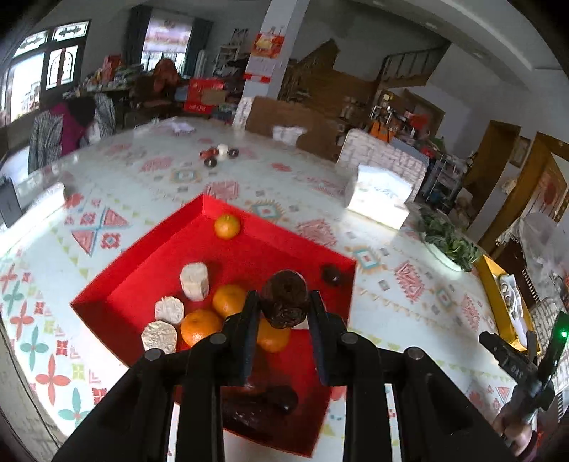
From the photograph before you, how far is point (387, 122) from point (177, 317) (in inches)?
117.77

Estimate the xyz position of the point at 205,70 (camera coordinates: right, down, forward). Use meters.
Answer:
(-2.204, -4.752, 4.493)

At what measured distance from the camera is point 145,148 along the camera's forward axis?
0.45 m

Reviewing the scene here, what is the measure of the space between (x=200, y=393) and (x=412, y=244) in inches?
19.63

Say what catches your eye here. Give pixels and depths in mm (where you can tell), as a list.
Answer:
- yellow tray (498, 301)
- red tray (142, 270): 211 mm
- tissue box (378, 198): 423 mm
- dark red wrinkled date (287, 299): 107 mm
- dark fruit (333, 274): 264 mm

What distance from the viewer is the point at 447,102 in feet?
9.50

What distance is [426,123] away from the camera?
7.511 feet

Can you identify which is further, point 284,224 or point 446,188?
point 446,188

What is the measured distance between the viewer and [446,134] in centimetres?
328.8

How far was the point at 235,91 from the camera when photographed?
2.27 m

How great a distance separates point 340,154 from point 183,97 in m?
3.18

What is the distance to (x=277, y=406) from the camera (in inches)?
5.21

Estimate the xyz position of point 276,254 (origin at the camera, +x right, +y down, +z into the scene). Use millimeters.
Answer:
(-9, 20, 290)

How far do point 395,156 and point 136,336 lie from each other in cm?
102.9

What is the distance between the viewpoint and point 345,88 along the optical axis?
320.2cm

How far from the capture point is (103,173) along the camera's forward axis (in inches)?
12.92

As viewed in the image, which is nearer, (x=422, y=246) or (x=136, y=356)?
(x=136, y=356)
